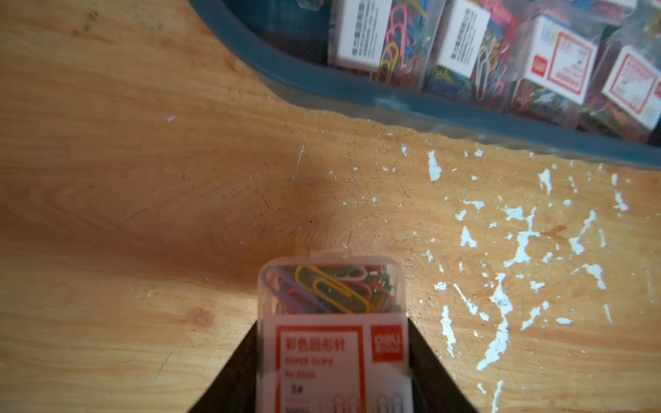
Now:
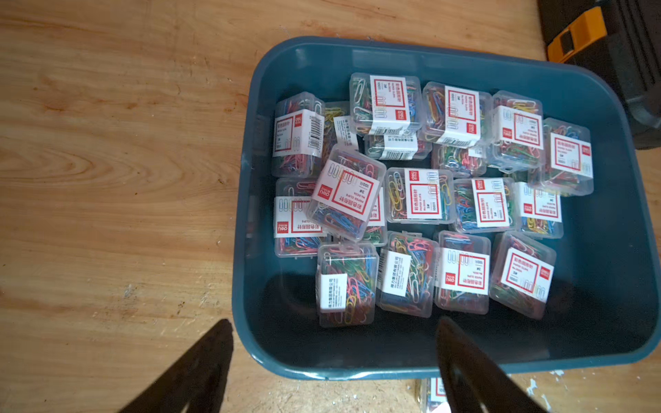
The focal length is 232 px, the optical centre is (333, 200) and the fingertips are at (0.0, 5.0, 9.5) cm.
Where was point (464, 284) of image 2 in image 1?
[556, 80]
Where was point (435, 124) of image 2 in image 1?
out of view
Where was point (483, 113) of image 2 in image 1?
out of view
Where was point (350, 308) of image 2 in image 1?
[386, 70]
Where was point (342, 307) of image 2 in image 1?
[373, 62]
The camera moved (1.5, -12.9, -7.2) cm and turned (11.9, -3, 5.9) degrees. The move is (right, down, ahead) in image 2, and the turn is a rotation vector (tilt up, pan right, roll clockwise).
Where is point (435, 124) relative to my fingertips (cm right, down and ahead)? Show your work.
Same point in image 1: out of view, so can't triangulate
Estimated depth ≈ 22.5 cm
Right of the camera ≈ 9.9 cm
Down from the camera ≈ -6.8 cm
From the fingertips = (right, down, depth) − fingertips = (9.9, -6.8, 22.5) − (0.0, 5.0, 9.5) = (9.9, -11.8, 13.0) cm
Between the fingers? no
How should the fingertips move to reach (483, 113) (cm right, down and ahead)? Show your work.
Same point in image 1: out of view, so can't triangulate
Estimated depth ≈ 23.5 cm
Right of the camera ≈ 15.2 cm
Down from the camera ≈ -8.2 cm
From the fingertips = (right, down, depth) − fingertips = (15.2, -8.2, 23.5) − (0.0, 5.0, 9.5) = (15.2, -13.2, 14.0) cm
Between the fingers? no
